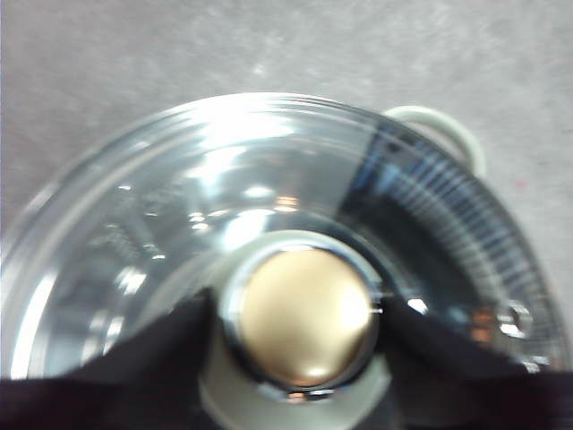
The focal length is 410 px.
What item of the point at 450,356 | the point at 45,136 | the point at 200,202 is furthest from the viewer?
the point at 45,136

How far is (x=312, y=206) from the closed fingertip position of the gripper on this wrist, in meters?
0.123

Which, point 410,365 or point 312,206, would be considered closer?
point 410,365

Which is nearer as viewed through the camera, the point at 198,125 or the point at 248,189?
the point at 198,125

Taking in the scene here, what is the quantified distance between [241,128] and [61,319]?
0.404 feet

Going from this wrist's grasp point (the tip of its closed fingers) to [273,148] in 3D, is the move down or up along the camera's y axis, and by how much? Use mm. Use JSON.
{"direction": "up", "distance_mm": 64}

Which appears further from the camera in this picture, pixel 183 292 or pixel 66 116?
pixel 66 116

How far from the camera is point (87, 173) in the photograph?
189 millimetres

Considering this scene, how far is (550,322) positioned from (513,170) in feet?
0.750

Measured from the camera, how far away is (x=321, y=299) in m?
0.121

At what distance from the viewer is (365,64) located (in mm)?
411

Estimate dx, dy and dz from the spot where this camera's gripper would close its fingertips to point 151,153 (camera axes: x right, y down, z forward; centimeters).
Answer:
(-6.9, -5.7, 6.8)

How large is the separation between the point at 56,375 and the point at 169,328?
0.356 ft

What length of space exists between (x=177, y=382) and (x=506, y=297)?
0.554 feet

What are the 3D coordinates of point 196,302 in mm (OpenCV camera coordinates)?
(-27, 25, 115)

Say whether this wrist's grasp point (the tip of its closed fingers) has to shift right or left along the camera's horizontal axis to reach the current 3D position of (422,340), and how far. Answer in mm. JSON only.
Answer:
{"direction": "right", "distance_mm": 29}

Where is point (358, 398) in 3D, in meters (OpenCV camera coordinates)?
(0.021, 0.058, 0.131)

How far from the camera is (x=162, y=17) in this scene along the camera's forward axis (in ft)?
1.339

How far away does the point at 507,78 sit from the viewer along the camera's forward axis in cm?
42.3

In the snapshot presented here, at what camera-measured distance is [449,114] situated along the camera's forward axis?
397 millimetres

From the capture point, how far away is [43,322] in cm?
17.2

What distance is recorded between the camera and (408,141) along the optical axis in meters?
0.220

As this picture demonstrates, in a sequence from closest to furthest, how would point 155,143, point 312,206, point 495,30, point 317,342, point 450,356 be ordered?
point 450,356, point 317,342, point 155,143, point 312,206, point 495,30

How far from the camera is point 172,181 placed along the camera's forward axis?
213 millimetres

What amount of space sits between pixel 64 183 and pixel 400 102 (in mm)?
312

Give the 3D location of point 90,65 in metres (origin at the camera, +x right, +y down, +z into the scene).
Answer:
(-0.186, -0.138, 0.376)
